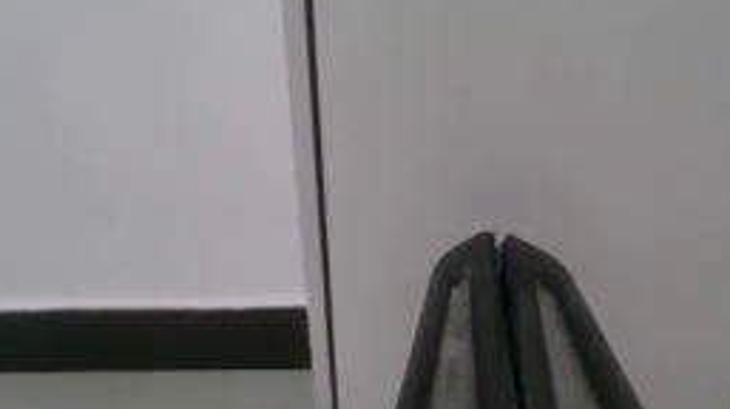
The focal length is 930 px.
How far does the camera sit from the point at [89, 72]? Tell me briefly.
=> Looking through the camera, the point at [89, 72] is about 76.5 cm away.
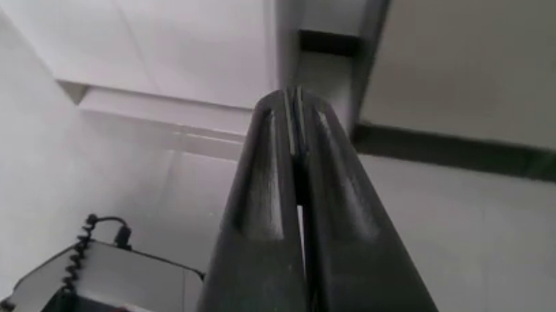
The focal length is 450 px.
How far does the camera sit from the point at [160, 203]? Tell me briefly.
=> Looking through the camera, the point at [160, 203] is about 106.4 cm away.
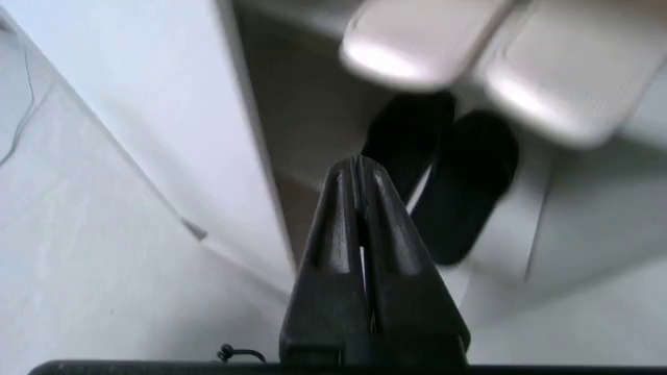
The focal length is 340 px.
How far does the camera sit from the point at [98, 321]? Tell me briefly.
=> Looking through the camera, the point at [98, 321] is about 75.9 cm away.
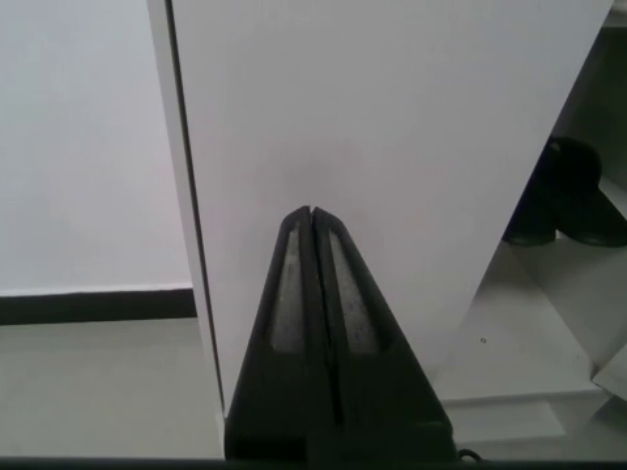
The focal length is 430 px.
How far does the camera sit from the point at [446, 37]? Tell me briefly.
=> Looking through the camera, the point at [446, 37] is about 25.3 cm away.
